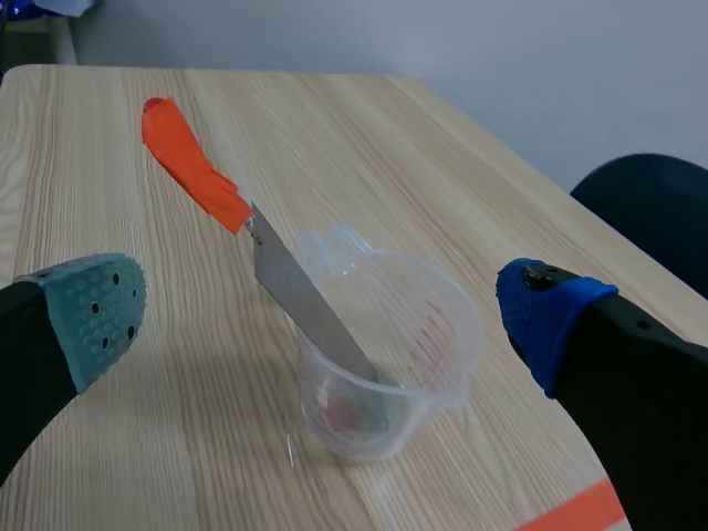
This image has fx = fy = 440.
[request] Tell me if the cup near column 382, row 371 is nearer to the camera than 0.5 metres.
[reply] yes
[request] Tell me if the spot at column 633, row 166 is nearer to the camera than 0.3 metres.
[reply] no
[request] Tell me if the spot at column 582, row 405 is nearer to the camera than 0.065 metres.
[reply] no
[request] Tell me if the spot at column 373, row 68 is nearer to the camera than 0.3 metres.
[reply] no
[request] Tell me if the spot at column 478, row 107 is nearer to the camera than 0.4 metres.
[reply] no
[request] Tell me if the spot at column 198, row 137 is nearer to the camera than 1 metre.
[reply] yes
